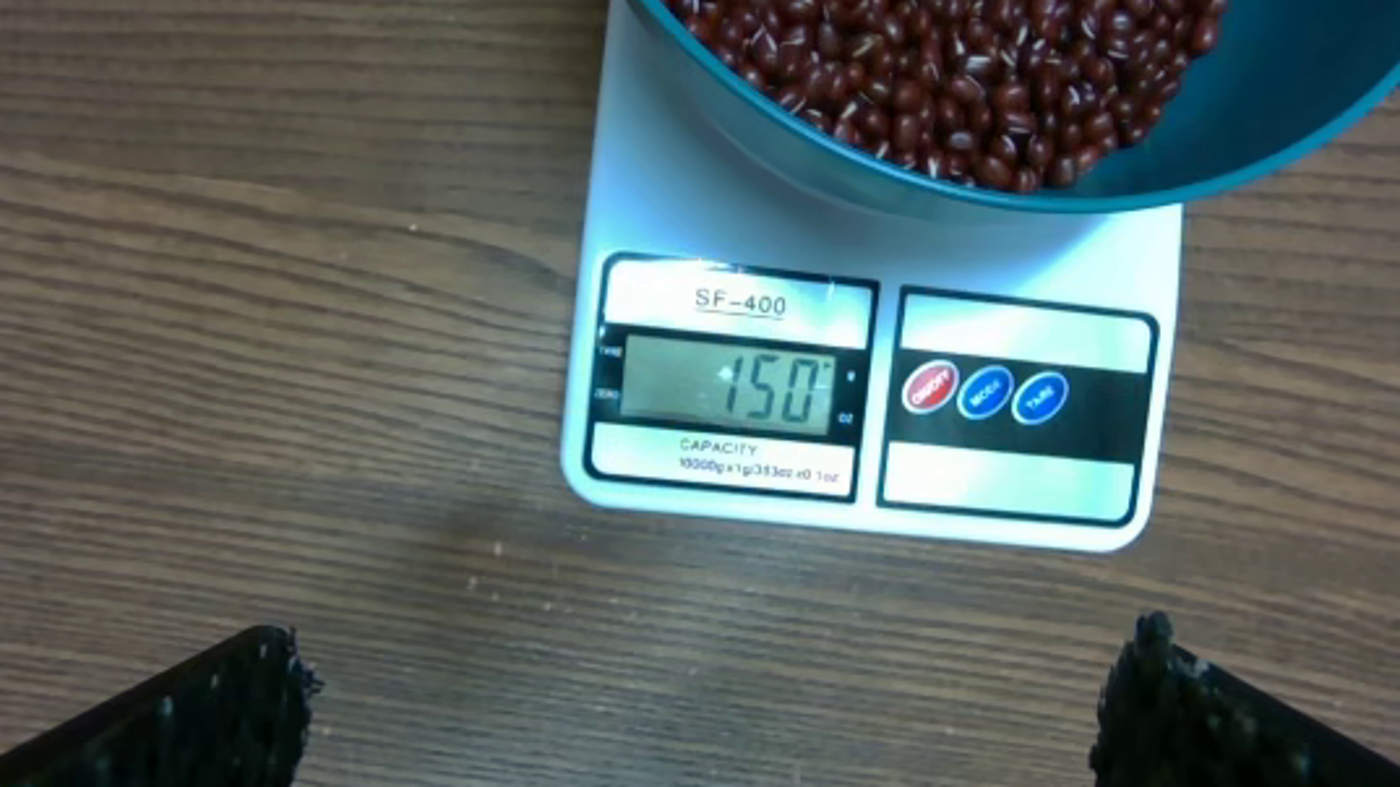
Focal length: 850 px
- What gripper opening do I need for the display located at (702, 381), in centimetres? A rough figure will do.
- 2 cm.
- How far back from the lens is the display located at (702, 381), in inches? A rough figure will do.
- 8 in.
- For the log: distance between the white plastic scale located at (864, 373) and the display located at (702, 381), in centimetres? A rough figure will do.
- 4 cm.
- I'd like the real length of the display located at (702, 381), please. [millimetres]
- 51 mm.
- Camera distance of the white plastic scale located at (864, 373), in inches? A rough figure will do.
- 8 in.
